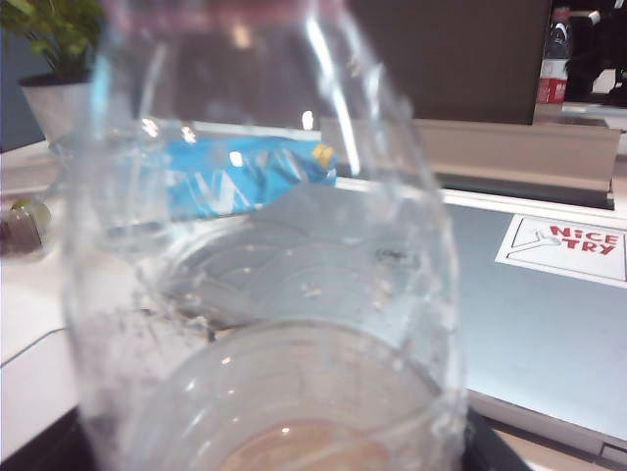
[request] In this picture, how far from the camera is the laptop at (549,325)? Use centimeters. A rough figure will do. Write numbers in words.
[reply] twenty-seven centimetres
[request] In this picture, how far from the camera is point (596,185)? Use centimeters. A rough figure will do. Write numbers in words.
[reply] fifty centimetres
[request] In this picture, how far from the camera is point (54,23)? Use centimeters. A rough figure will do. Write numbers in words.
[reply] fifty-six centimetres
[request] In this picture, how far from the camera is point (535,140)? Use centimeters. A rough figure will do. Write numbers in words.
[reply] fifty-three centimetres
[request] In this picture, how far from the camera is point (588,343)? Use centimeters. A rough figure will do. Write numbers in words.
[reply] twenty-five centimetres
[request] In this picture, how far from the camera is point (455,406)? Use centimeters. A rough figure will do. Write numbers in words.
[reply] twenty-two centimetres
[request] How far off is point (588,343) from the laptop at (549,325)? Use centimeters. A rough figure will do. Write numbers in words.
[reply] two centimetres
